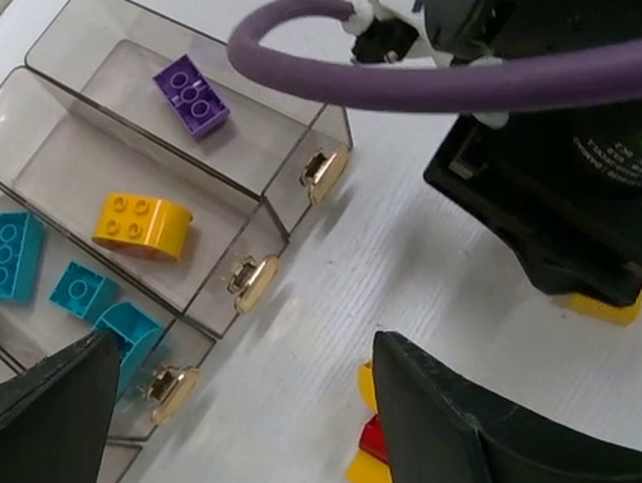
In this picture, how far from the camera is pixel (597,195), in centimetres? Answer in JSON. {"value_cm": 22.7}
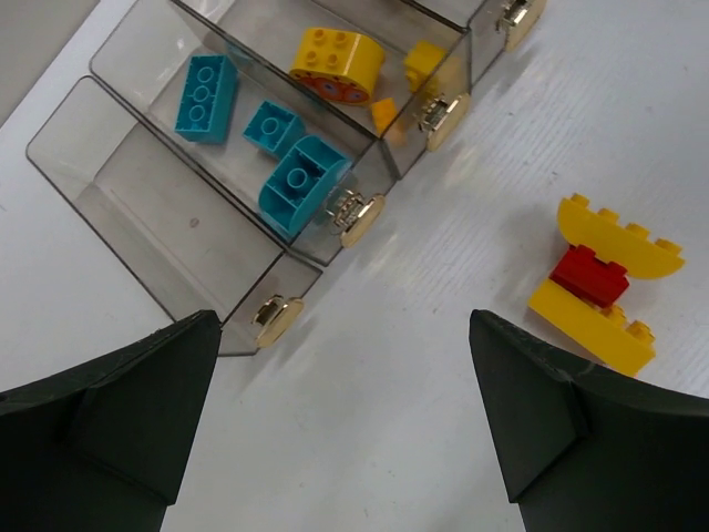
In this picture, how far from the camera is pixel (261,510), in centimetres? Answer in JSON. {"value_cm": 28.5}
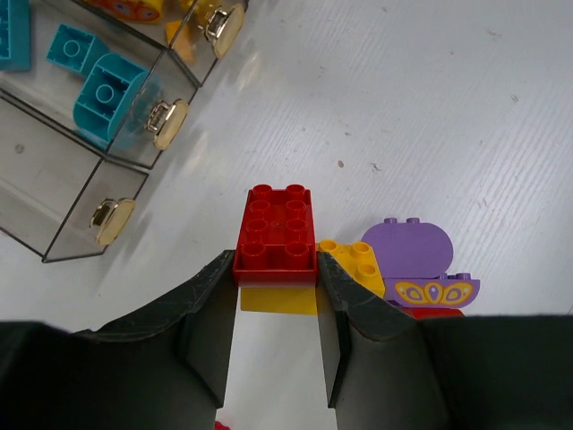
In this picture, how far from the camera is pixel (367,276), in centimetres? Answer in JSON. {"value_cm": 15.3}
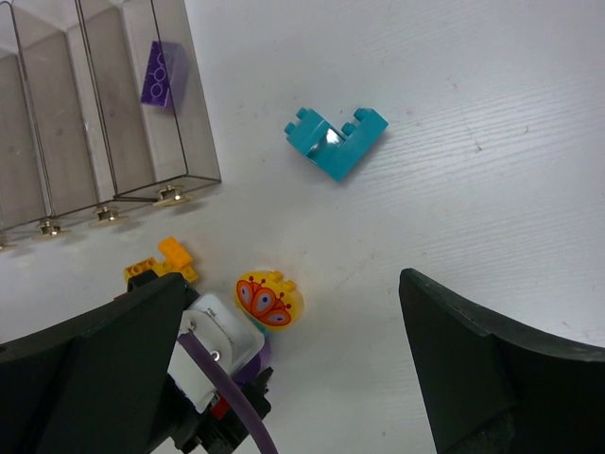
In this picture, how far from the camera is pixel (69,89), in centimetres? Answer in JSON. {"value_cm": 42.1}
